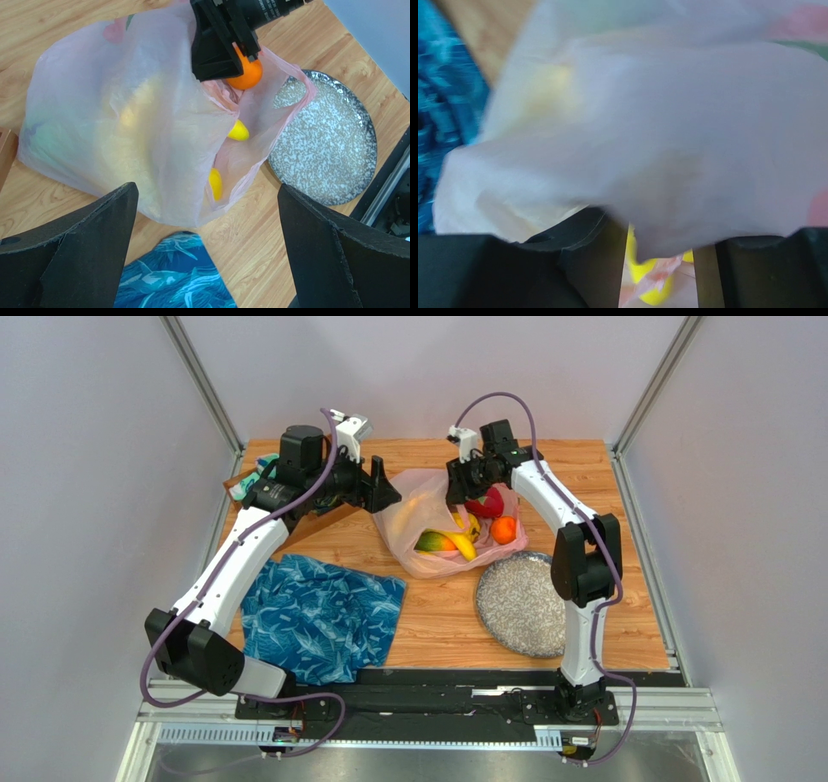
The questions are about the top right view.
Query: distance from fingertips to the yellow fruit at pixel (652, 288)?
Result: 13.1 centimeters
